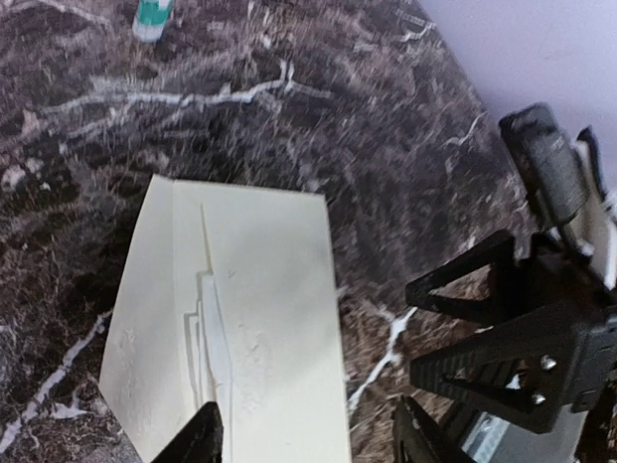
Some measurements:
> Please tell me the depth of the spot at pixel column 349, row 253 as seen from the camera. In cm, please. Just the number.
25.4
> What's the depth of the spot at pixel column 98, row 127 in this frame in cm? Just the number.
17.3
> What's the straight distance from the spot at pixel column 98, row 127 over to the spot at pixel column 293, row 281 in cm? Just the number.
15.8
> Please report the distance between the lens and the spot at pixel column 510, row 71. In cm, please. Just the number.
49.0
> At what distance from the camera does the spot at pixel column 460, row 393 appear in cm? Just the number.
13.6
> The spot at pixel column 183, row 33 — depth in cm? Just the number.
22.0
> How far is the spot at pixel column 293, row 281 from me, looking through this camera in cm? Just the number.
22.1
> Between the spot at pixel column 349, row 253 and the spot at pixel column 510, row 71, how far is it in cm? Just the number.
50.6
